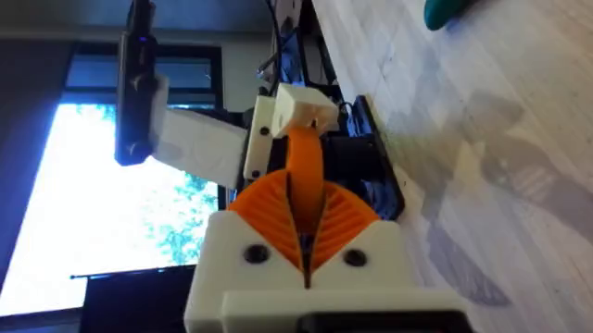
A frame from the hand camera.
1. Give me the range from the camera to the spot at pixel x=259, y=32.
452 centimeters
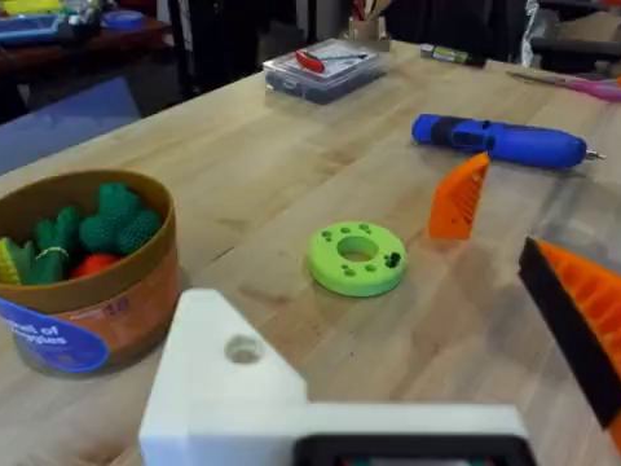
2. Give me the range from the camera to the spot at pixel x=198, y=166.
59 centimeters
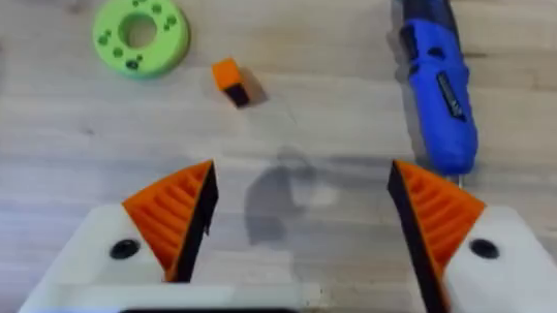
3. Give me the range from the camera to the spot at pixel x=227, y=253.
38 centimeters
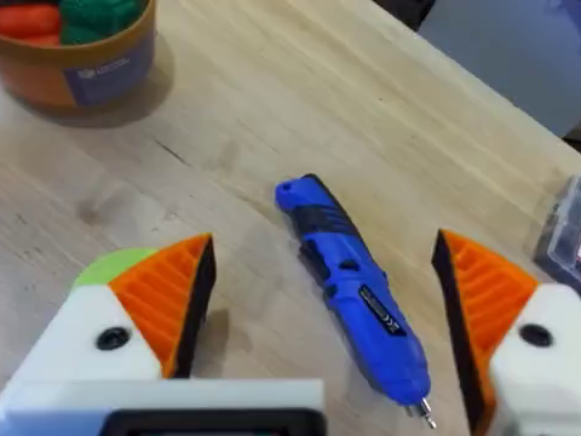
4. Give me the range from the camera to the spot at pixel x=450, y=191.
46 centimeters
